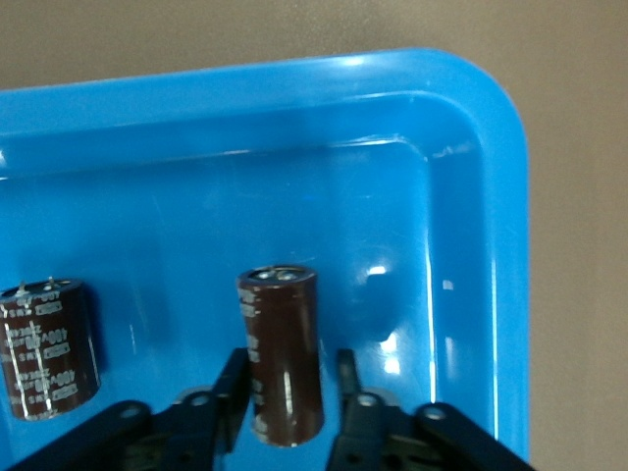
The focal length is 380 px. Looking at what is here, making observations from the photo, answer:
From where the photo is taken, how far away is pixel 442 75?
0.372 feet

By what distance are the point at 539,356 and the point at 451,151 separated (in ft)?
0.324

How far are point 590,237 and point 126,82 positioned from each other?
18.0cm

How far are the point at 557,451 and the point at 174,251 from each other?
189mm

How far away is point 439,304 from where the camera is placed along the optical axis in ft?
0.506

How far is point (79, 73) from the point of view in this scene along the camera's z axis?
0.146 meters

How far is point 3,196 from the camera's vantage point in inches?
5.97

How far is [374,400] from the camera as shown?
0.117 m

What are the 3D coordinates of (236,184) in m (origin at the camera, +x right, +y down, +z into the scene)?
(-0.031, -0.022, 0.150)

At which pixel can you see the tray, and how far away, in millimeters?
(499, 245), 123 millimeters

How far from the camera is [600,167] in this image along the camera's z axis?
5.85 inches

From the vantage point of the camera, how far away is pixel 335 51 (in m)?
0.143

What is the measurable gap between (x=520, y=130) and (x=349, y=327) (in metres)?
0.095

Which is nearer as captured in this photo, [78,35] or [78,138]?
[78,138]

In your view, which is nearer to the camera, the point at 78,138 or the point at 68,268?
the point at 78,138

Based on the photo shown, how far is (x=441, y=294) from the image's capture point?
15.3 cm

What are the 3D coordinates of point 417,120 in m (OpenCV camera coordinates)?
(0.034, -0.040, 0.128)
